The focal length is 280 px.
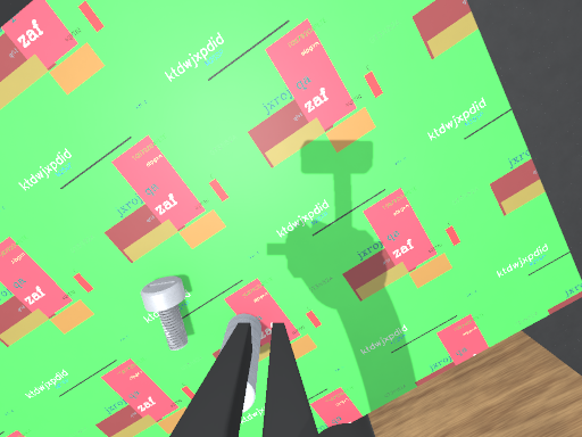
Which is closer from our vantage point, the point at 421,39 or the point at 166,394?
the point at 421,39

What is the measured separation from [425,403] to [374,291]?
1.433 ft

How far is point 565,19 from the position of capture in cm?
97.7

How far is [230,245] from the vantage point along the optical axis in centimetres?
28.6

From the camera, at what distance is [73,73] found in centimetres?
24.2

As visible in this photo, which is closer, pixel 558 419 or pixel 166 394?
pixel 166 394

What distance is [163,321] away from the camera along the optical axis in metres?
0.276

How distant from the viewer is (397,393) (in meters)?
0.343

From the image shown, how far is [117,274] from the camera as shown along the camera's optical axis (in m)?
0.289

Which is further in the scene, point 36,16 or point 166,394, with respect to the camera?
point 166,394

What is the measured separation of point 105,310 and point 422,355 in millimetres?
364

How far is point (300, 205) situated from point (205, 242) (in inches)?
4.14

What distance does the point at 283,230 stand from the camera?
0.285 meters

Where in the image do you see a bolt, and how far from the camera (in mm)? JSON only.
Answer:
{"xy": [165, 302], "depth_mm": 260}

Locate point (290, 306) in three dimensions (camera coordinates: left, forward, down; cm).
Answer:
(0.1, 30.7, 9.7)

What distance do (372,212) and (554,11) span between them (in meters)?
1.295

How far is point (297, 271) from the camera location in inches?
11.69

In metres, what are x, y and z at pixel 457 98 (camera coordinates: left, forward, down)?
(-0.156, 0.260, -0.112)
